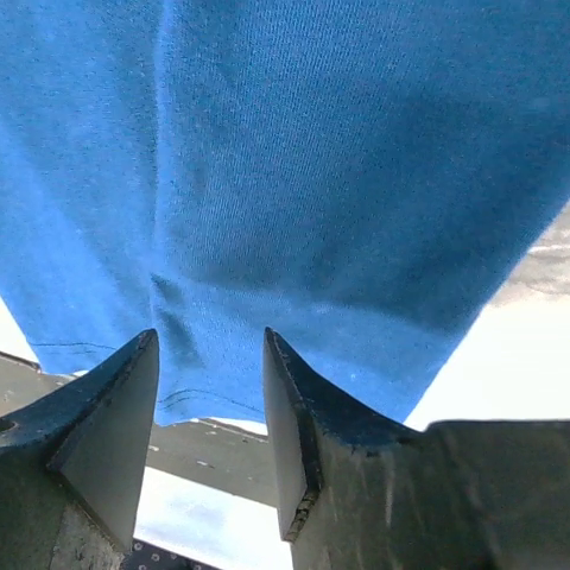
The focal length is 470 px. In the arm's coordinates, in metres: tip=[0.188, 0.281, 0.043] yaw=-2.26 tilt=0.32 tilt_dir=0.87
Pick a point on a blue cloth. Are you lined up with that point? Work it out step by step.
Blue cloth: pixel (330, 172)
Where the gripper would land: (224, 305)
Offset right in the image ≈ 0.026 m
Offset up in the image ≈ 0.056 m
Image right, in the arm's axes = (cos(yaw), sin(yaw)) = (cos(-2.26), sin(-2.26)) = (-0.636, -0.772)
Image up, in the arm's axes = (-sin(yaw), cos(yaw)) = (0.772, -0.636)
Move = offset right × image right + offset up × image up = 0.026 × (-0.636, -0.772) + 0.056 × (0.772, -0.636) = (0.027, -0.056) m
Goal = tip + move = (0.188, 0.281) + (0.027, -0.056) = (0.215, 0.225) m
Length of the move = √(0.027² + (-0.056)²) = 0.062 m
Lined up (within 0.02 m)? 0.062 ≥ 0.02, so no
